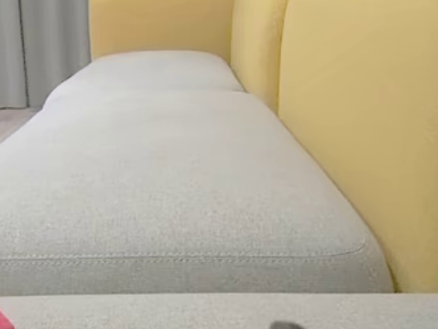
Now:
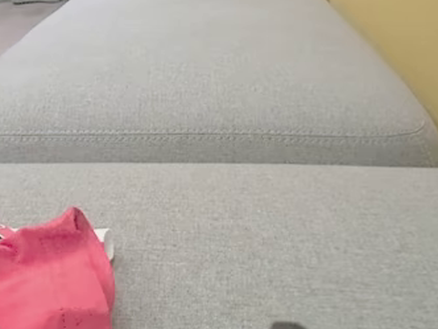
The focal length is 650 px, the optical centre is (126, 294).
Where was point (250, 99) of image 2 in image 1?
[201, 222]
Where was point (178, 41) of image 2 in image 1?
[134, 163]
